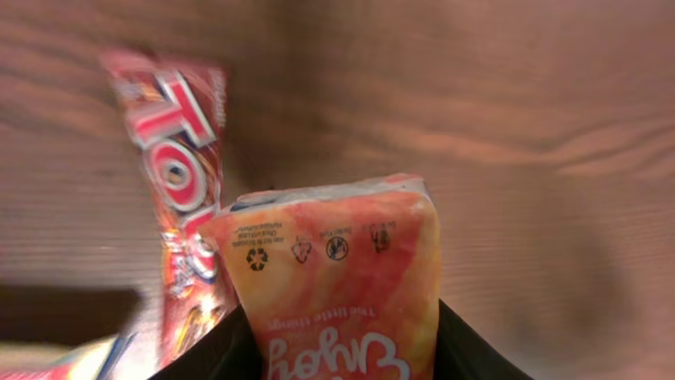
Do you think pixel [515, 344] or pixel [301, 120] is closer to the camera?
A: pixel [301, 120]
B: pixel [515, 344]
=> A
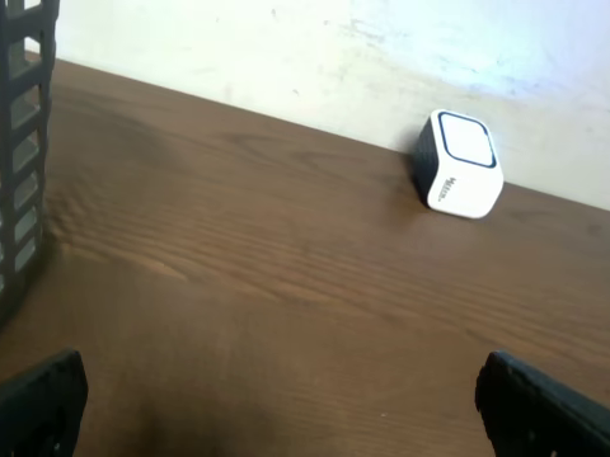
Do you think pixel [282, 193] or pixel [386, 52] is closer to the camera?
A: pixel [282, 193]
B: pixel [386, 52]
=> A
